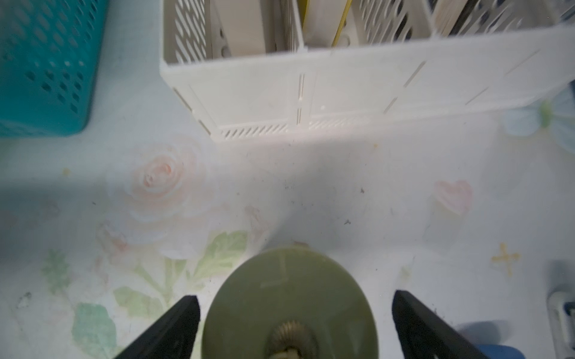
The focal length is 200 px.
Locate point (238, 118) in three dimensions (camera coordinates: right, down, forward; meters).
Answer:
(-0.042, -0.052, 0.167)

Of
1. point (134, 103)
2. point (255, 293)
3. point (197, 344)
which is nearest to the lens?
point (255, 293)

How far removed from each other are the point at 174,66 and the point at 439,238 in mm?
246

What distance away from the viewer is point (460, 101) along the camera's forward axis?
18.9cm

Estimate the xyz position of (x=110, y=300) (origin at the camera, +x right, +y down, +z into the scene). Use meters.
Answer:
(-0.157, 0.094, 0.176)

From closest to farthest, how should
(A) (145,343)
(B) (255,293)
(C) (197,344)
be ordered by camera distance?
(A) (145,343) → (B) (255,293) → (C) (197,344)

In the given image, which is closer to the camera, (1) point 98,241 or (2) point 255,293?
(2) point 255,293

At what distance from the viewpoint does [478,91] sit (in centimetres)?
17.7

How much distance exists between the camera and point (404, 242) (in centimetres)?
18.7

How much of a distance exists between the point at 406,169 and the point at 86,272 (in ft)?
1.03

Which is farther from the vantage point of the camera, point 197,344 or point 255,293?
point 197,344

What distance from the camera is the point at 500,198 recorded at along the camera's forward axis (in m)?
0.20

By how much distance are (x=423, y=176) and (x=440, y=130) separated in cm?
5.3

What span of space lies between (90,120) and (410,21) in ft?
1.00

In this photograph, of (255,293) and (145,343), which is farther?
(255,293)

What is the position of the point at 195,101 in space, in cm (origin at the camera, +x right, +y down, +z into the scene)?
(-6.6, -5.5, 14.2)

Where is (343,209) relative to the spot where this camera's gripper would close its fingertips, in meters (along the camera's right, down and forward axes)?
(0.051, -0.029, 0.098)

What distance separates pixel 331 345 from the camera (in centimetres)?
8.1

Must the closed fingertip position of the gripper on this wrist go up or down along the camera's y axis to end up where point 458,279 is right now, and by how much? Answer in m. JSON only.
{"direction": "down", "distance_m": 0.028}

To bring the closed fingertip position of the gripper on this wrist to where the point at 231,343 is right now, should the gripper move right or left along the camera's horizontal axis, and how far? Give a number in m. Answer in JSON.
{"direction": "left", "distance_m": 0.025}

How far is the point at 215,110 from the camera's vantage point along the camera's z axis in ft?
0.50

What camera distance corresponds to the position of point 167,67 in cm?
11.8

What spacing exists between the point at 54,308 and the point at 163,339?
19.7 centimetres

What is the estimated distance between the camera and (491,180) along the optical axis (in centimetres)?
20.1

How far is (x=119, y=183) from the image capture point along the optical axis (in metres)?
0.20

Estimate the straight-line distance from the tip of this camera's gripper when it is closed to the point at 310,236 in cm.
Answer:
9.5

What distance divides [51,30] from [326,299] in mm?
291
